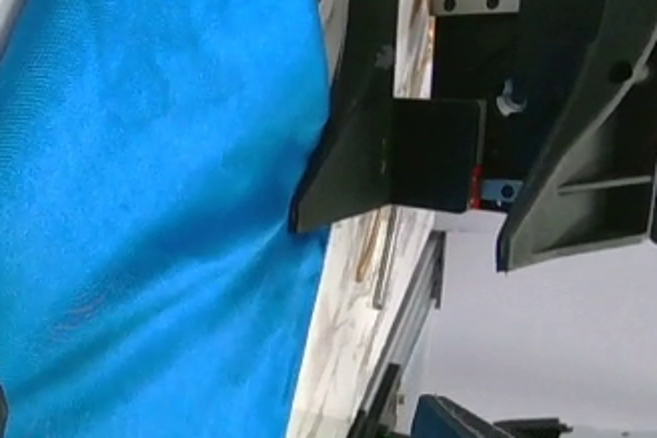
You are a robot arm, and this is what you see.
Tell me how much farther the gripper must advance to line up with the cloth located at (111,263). About 5.0 centimetres
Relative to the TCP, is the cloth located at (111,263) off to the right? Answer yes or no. No
